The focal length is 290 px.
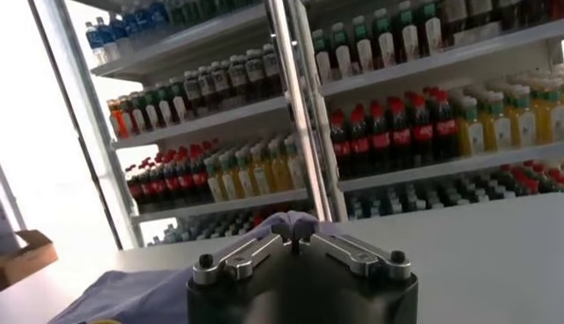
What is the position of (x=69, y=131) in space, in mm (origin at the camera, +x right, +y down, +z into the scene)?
(-1661, -261, 2229)

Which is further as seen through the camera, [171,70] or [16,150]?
[16,150]

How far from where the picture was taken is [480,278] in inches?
13.70

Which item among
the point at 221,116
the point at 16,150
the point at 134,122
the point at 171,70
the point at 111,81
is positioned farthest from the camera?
the point at 16,150

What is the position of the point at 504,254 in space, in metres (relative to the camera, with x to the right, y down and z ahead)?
(0.285, 0.116, 0.376)

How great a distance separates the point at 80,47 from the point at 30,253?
65.12 inches

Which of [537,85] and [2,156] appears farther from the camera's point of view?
[2,156]

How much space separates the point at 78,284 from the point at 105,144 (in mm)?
1802

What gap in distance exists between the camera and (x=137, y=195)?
135.8 cm

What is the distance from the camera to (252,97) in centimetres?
117.3

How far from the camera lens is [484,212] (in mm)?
483

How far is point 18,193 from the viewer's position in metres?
2.532

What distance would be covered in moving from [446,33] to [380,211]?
2.148 ft

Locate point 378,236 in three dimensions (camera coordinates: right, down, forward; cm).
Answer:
(16.0, 12.2, 50.1)

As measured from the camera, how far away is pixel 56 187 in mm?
2404

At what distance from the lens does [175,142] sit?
5.298ft

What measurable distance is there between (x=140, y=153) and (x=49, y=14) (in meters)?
1.082

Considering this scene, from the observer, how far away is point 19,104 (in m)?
2.285

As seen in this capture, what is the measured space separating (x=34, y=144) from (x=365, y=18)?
2.693 metres

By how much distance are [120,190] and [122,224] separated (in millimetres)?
291

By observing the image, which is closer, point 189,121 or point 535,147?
point 535,147

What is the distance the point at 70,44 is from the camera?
2001 millimetres

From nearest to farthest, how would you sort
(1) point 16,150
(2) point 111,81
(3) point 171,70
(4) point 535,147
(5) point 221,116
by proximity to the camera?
(4) point 535,147 < (5) point 221,116 < (3) point 171,70 < (2) point 111,81 < (1) point 16,150
